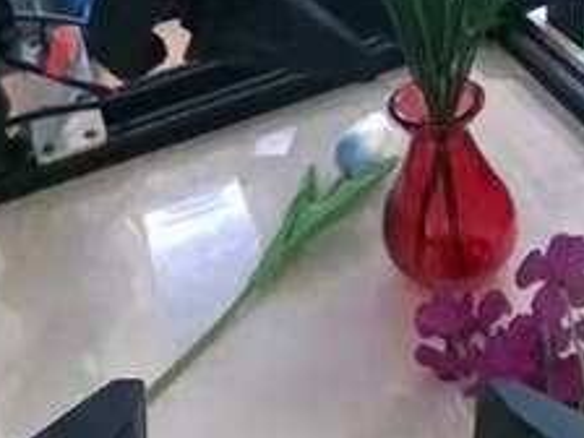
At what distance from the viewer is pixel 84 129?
1.926 ft

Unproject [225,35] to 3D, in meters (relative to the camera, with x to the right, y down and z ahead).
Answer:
(-0.028, -0.075, 0.355)

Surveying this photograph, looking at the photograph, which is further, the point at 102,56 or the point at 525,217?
the point at 525,217

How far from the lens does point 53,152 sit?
0.58m

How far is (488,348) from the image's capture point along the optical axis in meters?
0.36

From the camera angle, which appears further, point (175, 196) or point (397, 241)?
point (175, 196)

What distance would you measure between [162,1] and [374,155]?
0.21 meters

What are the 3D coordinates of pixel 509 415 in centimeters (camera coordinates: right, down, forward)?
(2.5, 2.2, 9.6)

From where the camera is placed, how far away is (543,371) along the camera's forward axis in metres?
0.34

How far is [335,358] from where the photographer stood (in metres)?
0.42

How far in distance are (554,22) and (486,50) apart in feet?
0.17

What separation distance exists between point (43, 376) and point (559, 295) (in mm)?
269

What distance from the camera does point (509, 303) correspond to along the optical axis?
1.396 ft

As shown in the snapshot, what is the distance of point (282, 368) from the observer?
0.42 meters

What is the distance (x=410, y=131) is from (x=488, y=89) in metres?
0.19

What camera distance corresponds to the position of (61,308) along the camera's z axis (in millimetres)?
487

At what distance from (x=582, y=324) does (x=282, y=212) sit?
0.22 metres

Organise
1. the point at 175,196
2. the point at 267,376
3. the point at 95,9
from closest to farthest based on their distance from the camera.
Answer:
the point at 95,9
the point at 267,376
the point at 175,196

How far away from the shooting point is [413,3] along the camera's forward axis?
359mm

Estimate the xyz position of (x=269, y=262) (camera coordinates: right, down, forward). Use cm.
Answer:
(-1.3, 2.4, 47.2)

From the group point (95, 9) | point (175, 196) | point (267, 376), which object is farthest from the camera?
point (175, 196)

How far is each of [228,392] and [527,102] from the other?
0.27m

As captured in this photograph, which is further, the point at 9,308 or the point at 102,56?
the point at 9,308
